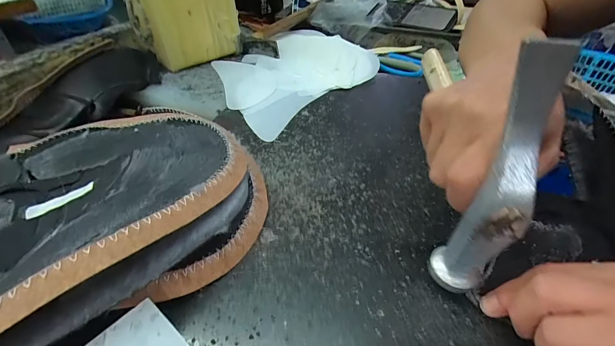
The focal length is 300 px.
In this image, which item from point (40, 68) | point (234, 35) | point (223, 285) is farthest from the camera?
point (234, 35)

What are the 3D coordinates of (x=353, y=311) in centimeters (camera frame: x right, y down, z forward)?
(2.9, 8.7, 19.1)

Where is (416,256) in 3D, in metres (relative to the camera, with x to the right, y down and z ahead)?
(0.080, 0.061, 0.223)

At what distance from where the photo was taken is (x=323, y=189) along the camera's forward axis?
0.894ft

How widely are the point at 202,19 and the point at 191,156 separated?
0.917 ft

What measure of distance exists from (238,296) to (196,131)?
6.06 inches

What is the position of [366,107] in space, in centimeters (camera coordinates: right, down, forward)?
(7.5, -8.3, 38.6)

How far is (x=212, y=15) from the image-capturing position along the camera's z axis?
0.434 m

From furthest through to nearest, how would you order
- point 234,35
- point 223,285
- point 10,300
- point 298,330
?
point 234,35 > point 223,285 > point 298,330 > point 10,300

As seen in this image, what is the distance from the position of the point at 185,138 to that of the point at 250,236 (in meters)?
0.109

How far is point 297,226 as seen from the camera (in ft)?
0.788

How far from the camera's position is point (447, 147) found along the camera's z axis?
0.183 metres

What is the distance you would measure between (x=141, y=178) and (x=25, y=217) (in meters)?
0.082

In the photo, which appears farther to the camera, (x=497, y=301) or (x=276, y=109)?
(x=276, y=109)

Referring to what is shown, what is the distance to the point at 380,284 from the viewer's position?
205 mm

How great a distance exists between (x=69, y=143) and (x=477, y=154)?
13.39 inches

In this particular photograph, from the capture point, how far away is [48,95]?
0.361 m

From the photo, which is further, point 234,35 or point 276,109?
point 234,35

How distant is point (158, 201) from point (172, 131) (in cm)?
10.4

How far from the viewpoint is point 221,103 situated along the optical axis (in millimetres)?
380

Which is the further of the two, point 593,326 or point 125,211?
point 125,211

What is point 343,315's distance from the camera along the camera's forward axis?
0.619ft

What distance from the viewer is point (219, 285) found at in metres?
0.202
